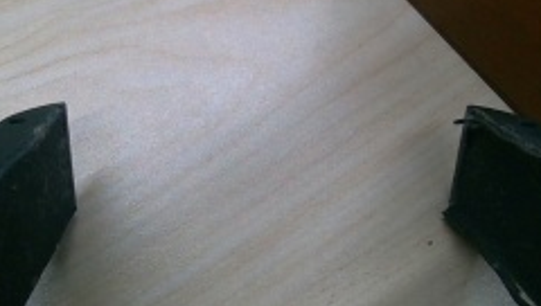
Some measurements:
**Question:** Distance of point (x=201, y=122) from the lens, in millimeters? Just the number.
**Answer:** 109

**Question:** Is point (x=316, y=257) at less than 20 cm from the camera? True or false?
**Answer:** true

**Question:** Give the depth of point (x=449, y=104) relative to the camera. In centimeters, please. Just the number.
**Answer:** 11.6

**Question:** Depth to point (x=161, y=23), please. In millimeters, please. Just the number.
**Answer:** 119

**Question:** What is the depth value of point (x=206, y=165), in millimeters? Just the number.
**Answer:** 105

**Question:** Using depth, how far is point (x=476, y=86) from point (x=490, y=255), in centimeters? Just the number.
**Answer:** 4.7

